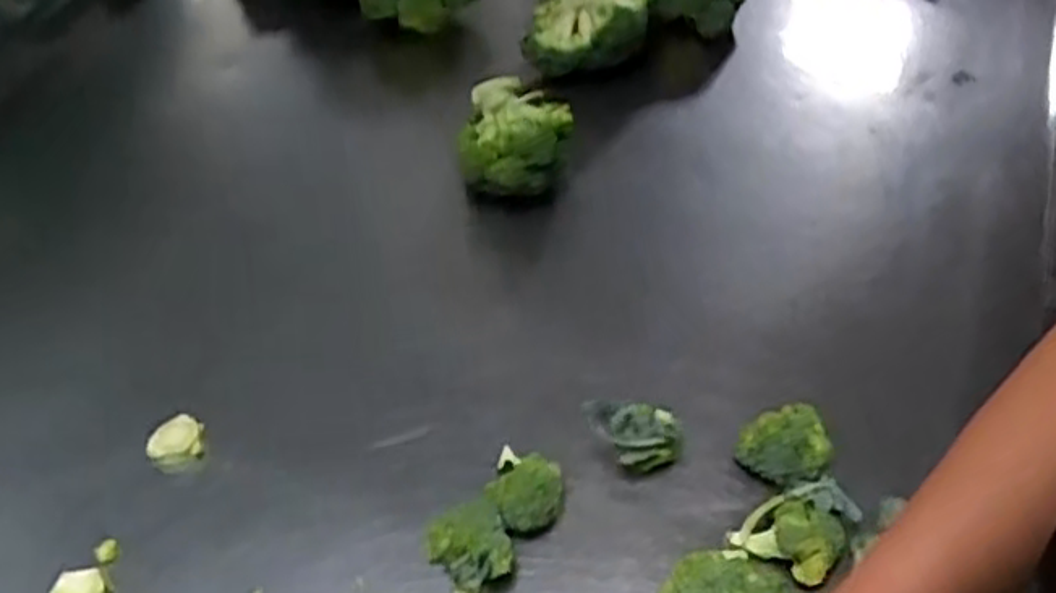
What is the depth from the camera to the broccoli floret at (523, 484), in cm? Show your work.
Edge pixels: (509, 445), (509, 531)
Actual span across the line of sight: about 6.4 cm
Span in the image = 531 - 445 = 86 px
Focal length: about 1010 px
Distance from the camera = focal length * actual span / span in the image = 1010 * 6.4 / 86 = 75.2 cm
